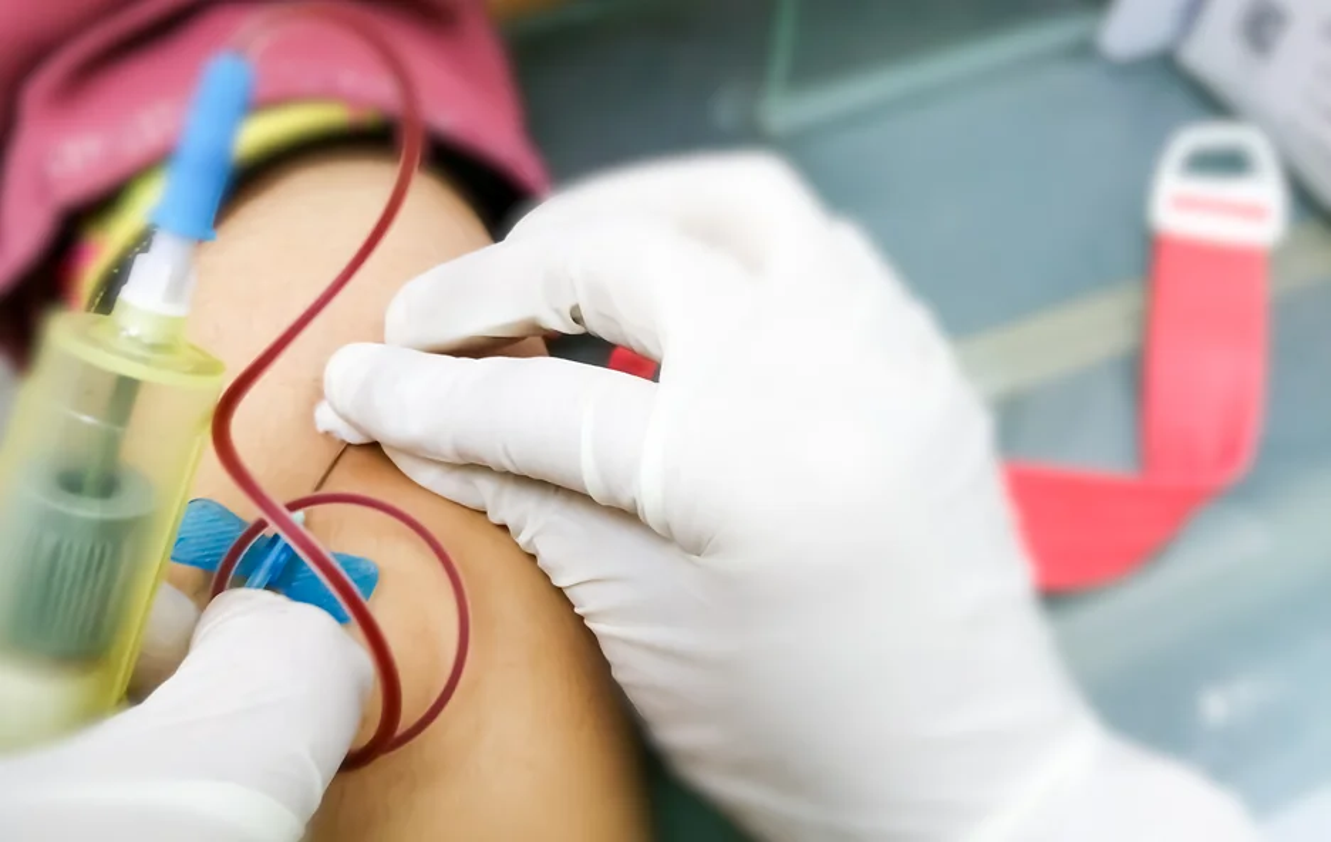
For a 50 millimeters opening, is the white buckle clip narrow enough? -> Yes.
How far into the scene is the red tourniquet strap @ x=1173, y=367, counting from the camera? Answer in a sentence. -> The red tourniquet strap @ x=1173, y=367 sits about 332 millimeters away.
